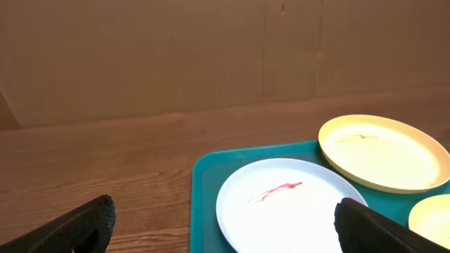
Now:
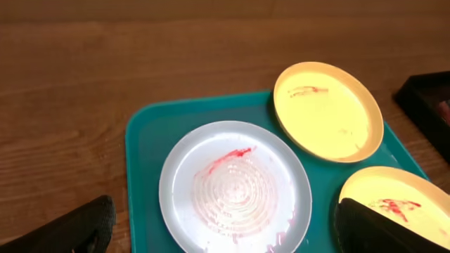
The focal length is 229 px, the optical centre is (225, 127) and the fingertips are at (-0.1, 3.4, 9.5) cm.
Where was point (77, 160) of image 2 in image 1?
[155, 190]
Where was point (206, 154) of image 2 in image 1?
[258, 185]
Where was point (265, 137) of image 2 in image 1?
[315, 171]
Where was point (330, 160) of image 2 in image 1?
[394, 189]
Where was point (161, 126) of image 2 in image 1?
[220, 168]
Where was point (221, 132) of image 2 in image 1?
[272, 168]
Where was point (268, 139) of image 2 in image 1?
[319, 172]
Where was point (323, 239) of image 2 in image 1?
out of view
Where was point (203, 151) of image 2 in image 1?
[255, 183]
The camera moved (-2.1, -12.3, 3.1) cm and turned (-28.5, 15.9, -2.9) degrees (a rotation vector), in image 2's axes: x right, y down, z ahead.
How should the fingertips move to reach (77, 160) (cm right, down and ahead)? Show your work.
Match in image 1: (155, 190)
Lens distortion: small
With the camera's turn undone = (155, 190) rotated by (28.5, -15.9, 2.9) degrees = (76, 68)
Disparity in y = 68 - 160 = -92 px
Pixels from centre = 68 - 127 = -59 px
Depth = (focal length · move down - pixels from centre · move ahead) / disparity = (229 · (-12.3) - (-59) · 3.1) / (-92) = (-2816.7 - (-182.9)) / (-92) = -2633.8 / (-92) = 28.6 cm
Right of the camera ≈ -18.7 cm
Down from the camera ≈ 4.2 cm
Offset = (right, down, depth) - fingertips = (-18.7, 4.2, 28.6) - (-0.1, 3.4, 9.5) = (-18.6, 0.8, 19.1) cm
Between the fingers? no
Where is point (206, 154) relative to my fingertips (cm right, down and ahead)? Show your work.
Match in image 1: (258, 185)
Lens distortion: small
With the camera's turn undone = (258, 185) rotated by (28.5, -15.9, 2.9) degrees = (193, 68)
Disparity in y = 68 - 154 = -86 px
Pixels from centre = 68 - 127 = -59 px
Depth = (focal length · move down - pixels from centre · move ahead) / disparity = (229 · (-12.3) - (-59) · 3.1) / (-86) = (-2816.7 - (-182.9)) / (-86) = -2633.8 / (-86) = 30.6 cm
Right of the camera = (x - centre x) · depth / focal length = (206 - 225) · 30.6 / 229 = -2.5 cm
Down from the camera = (y - centre y) · depth / focal length = (154 - 127) · 30.6 / 229 = 3.6 cm
Offset = (right, down, depth) - fingertips = (-2.5, 3.6, 30.6) - (-0.1, 3.4, 9.5) = (-2.4, 0.2, 21.1) cm
Between the fingers? no
